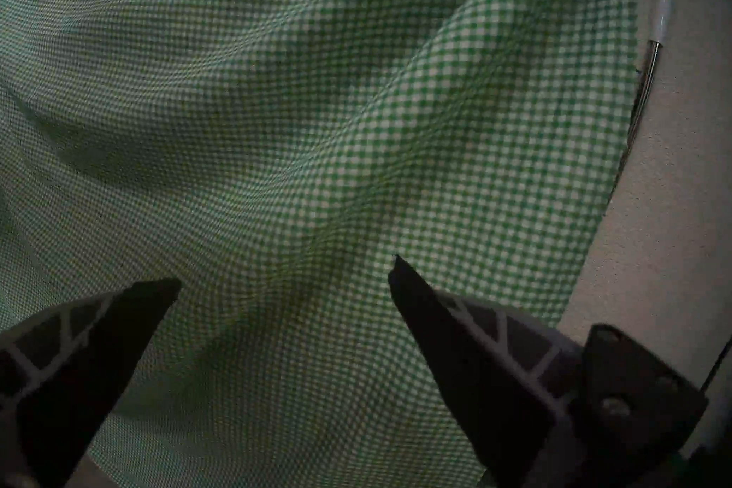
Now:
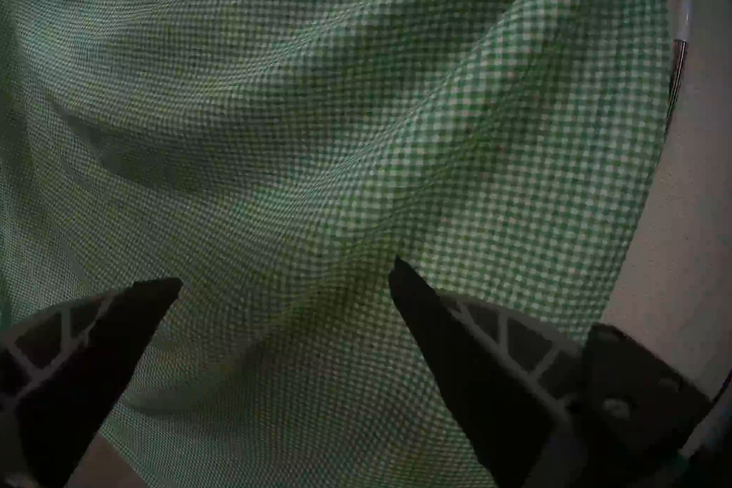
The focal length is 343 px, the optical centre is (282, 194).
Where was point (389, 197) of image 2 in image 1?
[343, 193]
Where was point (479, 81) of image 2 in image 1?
[432, 76]
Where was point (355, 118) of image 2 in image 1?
[312, 114]
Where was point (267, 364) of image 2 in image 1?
[227, 362]
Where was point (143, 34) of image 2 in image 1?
[103, 25]
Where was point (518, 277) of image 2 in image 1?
[475, 268]
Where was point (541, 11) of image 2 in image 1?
[499, 6]
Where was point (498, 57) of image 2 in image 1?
[455, 51]
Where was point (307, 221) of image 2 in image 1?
[263, 218]
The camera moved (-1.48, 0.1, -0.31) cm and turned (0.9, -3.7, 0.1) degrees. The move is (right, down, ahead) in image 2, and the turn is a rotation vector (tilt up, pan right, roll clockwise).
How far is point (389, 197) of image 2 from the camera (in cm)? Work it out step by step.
Same point in image 1: (343, 193)
Lens distortion: small
With the camera's turn undone = (343, 193) rotated by (-0.9, 3.7, -0.1) degrees = (366, 198)
Shift in x = 366 - 389 = -23 px
Pixels from centre = 366 - 282 = 84 px
Depth = (focal length × move right - pixels from centre × move ahead) / shift = (343 × (-1.48) - 84 × (-0.31)) / (-23) = (-507.64 - (-26.04)) / (-23) = -481.6 / (-23) = 20.9 cm
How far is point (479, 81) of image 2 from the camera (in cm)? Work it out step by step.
Same point in image 1: (432, 76)
Lens distortion: too large to triangulate
Estimated depth ≈ 17.0 cm
